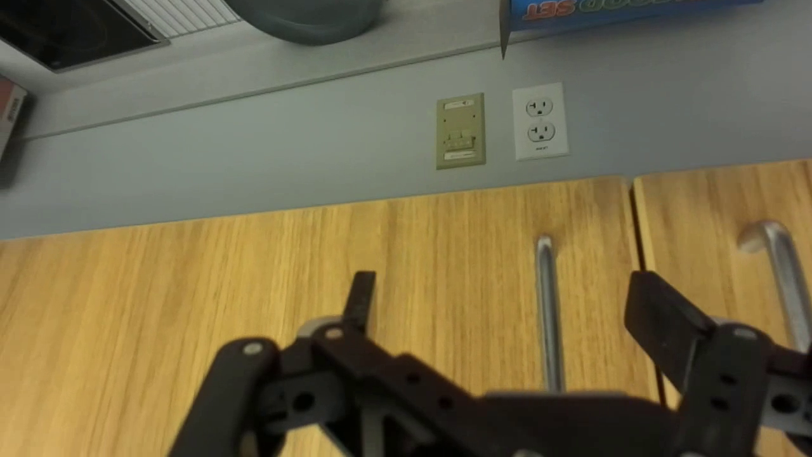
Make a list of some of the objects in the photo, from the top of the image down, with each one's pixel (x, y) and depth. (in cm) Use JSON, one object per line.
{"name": "black stovetop", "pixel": [61, 35], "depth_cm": 86.2}
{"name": "beige wall switch", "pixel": [460, 120], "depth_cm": 67.7}
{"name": "white electrical outlet", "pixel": [540, 129], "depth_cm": 63.2}
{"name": "wooden cabinet door", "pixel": [691, 223], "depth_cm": 20.3}
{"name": "wooden cabinet door", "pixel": [109, 338], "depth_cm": 27.0}

